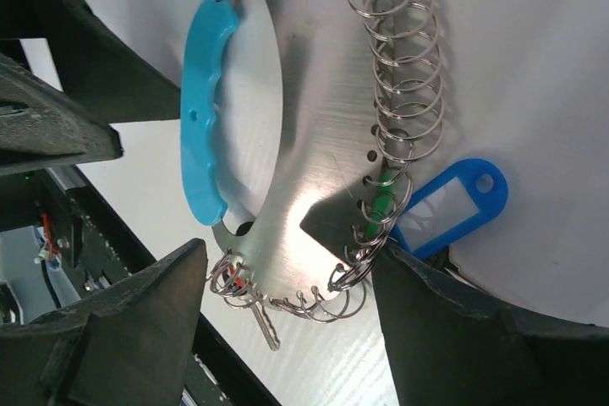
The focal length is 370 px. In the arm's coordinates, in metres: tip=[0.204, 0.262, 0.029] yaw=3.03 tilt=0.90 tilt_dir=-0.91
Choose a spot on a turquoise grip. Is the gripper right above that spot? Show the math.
Turquoise grip: at (216, 21)
Spot straight below the gripper: (317, 231)
Gap right in the picture ~ -0.058 m
Gap up in the picture ~ 0.092 m
Picture right, in the arm's axes = (cos(yaw), sin(yaw)) = (cos(3.03), sin(3.03)) = (-0.994, 0.111)
Picture up, in the arm's axes = (-sin(yaw), cos(yaw)) = (-0.111, -0.994)
Move = gap right * picture right + gap up * picture up = -0.058 * (-0.994, 0.111) + 0.092 * (-0.111, -0.994) = (0.047, -0.098) m
Goal = tip + move = (0.204, 0.262) + (0.047, -0.098) = (0.251, 0.164) m
Length of the move = sqrt(0.047**2 + (-0.098)**2) = 0.109 m
Lined up (within 0.02 m)? 0.109 >= 0.02, so no
